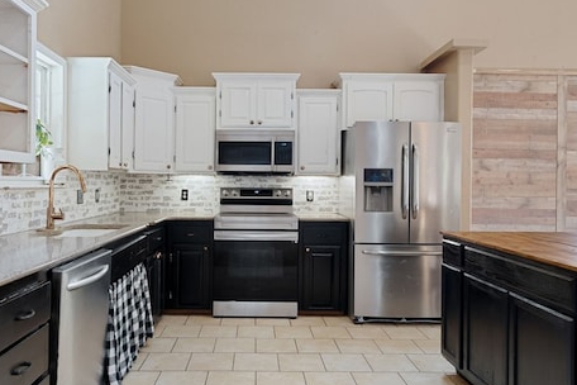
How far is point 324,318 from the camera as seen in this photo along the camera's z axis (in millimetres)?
4004

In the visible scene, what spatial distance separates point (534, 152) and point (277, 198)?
282 cm

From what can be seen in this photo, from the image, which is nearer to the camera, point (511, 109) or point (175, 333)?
point (175, 333)

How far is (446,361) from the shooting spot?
3.13 meters

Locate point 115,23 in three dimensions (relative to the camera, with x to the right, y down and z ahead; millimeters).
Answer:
(-1873, -1830, 4335)

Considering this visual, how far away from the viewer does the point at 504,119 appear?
15.4 ft

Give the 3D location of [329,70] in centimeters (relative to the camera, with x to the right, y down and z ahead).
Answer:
(45, -136, 467)

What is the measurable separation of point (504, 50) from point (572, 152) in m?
1.33

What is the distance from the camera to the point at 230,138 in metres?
4.17

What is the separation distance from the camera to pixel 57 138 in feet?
9.86

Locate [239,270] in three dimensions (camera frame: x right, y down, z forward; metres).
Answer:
(-0.47, 0.74, 3.94)

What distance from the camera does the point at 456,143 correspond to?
390cm

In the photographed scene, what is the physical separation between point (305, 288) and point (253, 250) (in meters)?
0.62

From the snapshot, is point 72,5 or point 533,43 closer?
point 72,5

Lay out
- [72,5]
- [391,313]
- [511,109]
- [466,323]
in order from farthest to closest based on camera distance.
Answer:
[511,109] > [391,313] > [72,5] > [466,323]

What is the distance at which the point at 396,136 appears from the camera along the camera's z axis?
12.6ft

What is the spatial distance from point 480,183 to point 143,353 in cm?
378

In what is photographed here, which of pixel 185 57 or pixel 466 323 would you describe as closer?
pixel 466 323

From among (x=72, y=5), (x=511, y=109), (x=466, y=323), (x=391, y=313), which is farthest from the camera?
(x=511, y=109)

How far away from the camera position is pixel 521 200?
4729mm

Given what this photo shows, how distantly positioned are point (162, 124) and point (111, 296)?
213cm

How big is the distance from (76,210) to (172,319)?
1.32 meters

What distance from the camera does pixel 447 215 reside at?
3.91 metres
